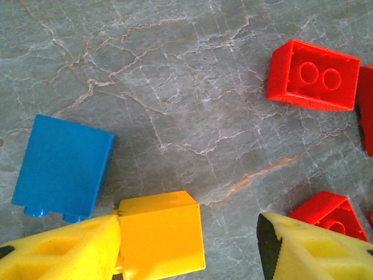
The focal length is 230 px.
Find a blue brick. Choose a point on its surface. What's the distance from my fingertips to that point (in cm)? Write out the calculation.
Where the fingertips would meet: at (186, 225), depth ≈ 9.4 cm
Blue brick: at (64, 166), depth ≈ 9.6 cm
Forward = object depth - fingertip depth = 9.6 - 9.4 = 0.2 cm
Right of the fingertips ≈ -5.1 cm
Down from the fingertips ≈ -2.4 cm
Straight-line distance = √(forward² + right² + down²) = √(0.2² + (-5.1)² + (-2.4)²) = 5.6 cm
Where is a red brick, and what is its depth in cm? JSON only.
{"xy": [315, 75], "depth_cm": 13.3}
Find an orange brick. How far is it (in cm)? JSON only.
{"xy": [160, 234], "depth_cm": 10.3}
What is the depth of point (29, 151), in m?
0.093
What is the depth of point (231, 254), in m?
0.145
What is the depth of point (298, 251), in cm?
6.2
